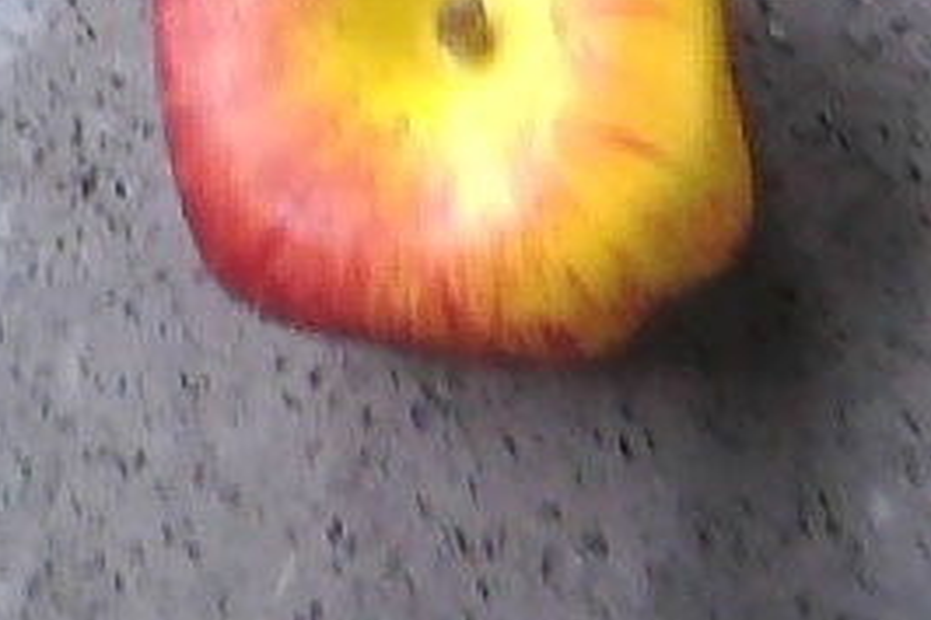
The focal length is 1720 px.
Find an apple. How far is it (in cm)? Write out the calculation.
Position in the image: (453, 103)
Edges: (159, 63), (729, 63)
Apparent size = 729 - 159 = 570 px
Real size ≈ 6.1 cm
Distance = focal length · real size / apparent size = 1720 · 6.1 / 570 = 18.4 cm
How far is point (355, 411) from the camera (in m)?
0.237
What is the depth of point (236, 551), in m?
0.233
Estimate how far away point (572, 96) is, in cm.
18.0
